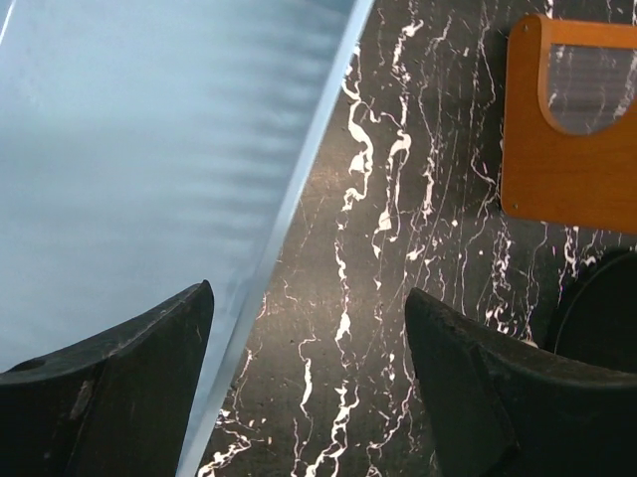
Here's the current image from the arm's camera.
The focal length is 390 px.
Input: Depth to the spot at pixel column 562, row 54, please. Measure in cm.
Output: 40.0 centimetres
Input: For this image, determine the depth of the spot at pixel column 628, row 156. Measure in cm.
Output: 28.4 centimetres
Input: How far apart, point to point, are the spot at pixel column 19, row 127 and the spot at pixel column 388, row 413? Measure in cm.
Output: 41.0 centimetres
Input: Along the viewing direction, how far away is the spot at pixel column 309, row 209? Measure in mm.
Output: 351 millimetres
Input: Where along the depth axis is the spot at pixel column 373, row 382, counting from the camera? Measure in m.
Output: 0.404 metres
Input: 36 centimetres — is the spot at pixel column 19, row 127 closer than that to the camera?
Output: Yep
